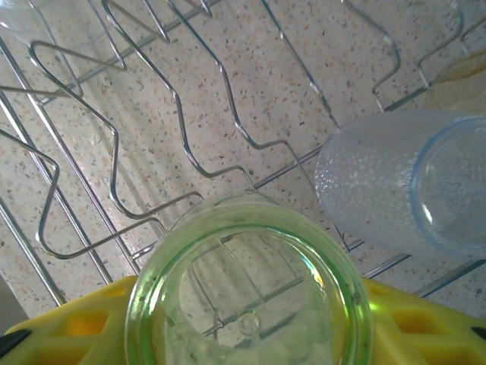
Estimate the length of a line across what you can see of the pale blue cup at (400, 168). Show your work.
Actual span: about 5.9 cm
Edges: (400, 112), (400, 250)
Span in pixels = 250 - 112 = 138 px
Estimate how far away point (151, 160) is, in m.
0.20
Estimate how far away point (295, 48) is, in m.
0.20
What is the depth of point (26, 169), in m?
0.20
